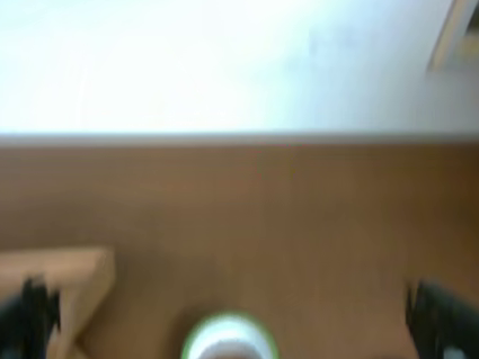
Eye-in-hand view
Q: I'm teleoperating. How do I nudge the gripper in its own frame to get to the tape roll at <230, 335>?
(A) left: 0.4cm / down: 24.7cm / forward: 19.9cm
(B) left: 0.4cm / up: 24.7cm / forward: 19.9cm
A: A
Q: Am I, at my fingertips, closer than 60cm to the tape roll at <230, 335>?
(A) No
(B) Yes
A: B
